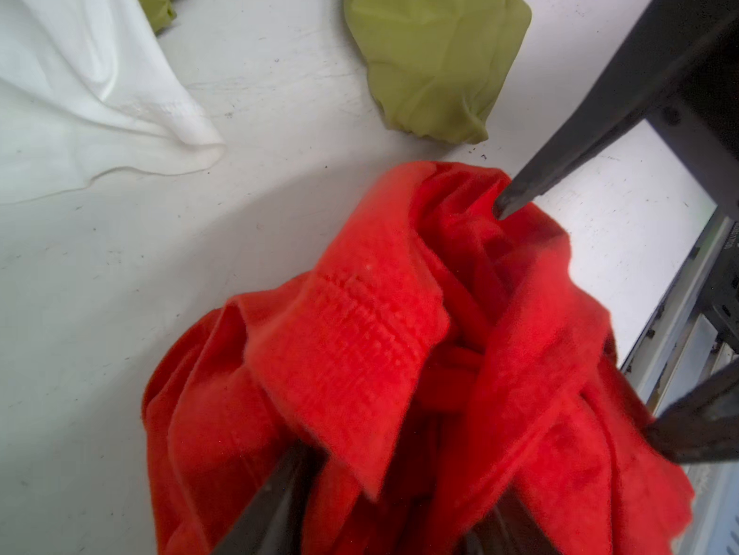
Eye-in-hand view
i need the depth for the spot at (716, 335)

about 10.1 inches

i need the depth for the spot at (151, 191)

about 6.9 inches

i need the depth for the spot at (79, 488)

about 5.5 inches

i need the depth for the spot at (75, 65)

about 5.9 inches

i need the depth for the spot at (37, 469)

about 5.4 inches

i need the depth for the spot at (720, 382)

about 3.9 inches

